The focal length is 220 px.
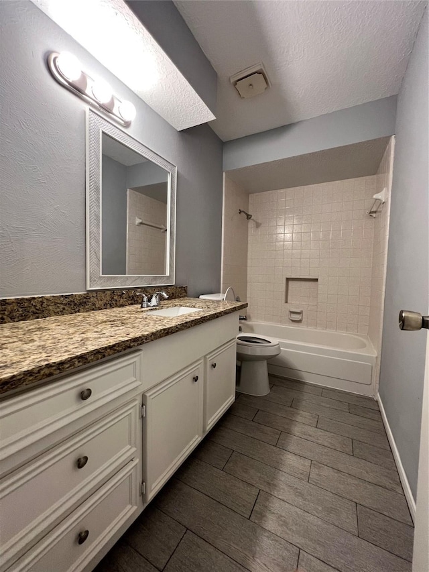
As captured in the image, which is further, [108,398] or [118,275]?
[118,275]

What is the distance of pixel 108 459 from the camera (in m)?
0.74

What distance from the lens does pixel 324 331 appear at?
9.20 feet

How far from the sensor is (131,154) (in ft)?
4.77

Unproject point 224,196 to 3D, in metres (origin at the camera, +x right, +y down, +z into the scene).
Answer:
(0.12, -1.02, 2.57)

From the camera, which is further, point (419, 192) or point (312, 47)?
point (312, 47)

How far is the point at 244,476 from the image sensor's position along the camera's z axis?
117cm

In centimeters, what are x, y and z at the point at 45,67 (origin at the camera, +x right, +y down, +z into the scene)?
(-76, -98, 101)

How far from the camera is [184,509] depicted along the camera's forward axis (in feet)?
3.27

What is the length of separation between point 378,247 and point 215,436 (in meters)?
2.24

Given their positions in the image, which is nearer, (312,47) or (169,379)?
(169,379)

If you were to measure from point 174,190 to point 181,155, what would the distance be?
336 mm

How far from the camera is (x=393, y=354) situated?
4.88 feet

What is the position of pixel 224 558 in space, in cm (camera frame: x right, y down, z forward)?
(4, 101, 83)

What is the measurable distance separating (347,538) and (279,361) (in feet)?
4.85

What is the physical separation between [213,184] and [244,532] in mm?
2534

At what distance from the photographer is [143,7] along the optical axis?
100 cm

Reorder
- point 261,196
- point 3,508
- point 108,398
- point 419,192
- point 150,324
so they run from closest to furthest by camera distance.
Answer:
1. point 3,508
2. point 108,398
3. point 150,324
4. point 419,192
5. point 261,196

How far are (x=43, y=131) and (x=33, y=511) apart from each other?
1377 millimetres

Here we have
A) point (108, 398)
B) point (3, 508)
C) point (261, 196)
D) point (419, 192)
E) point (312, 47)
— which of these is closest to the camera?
point (3, 508)

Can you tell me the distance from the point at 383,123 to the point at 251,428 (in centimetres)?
255

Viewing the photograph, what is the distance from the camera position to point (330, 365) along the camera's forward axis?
2.14 m

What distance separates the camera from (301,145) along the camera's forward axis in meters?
2.09
